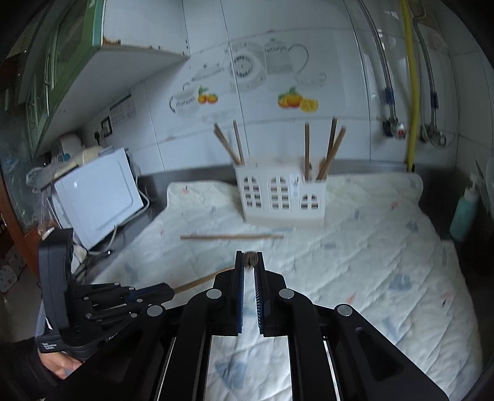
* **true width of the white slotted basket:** 187 millimeters
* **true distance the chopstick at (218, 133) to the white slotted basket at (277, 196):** 175 millimeters
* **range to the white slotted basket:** 391 millimeters
